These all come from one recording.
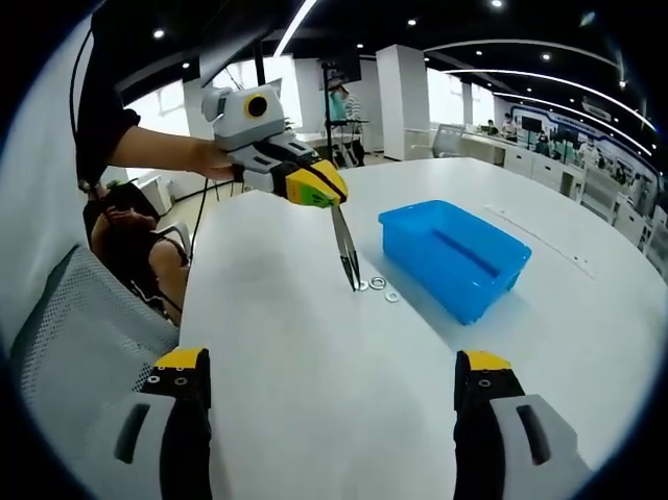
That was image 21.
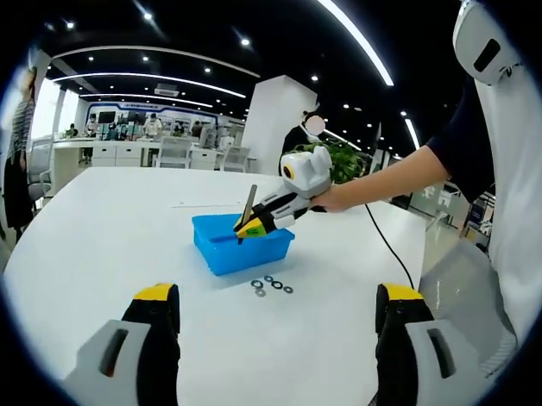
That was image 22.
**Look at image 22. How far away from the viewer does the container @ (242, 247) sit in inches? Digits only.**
10.6

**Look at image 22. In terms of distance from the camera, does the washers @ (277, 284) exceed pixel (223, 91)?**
no

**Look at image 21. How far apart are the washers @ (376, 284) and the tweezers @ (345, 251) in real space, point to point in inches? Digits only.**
2.5

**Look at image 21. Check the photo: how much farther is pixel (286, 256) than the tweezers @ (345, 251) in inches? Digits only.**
3.9

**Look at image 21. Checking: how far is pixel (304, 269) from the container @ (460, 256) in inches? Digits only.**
8.2

